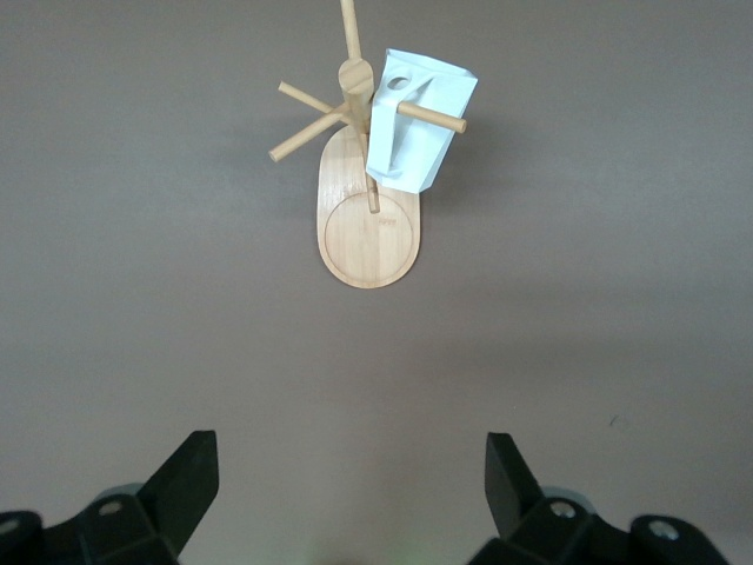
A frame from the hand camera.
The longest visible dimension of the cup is 10.9 cm.
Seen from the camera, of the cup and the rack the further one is the rack.
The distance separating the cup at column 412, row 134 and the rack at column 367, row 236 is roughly 24.7 cm.
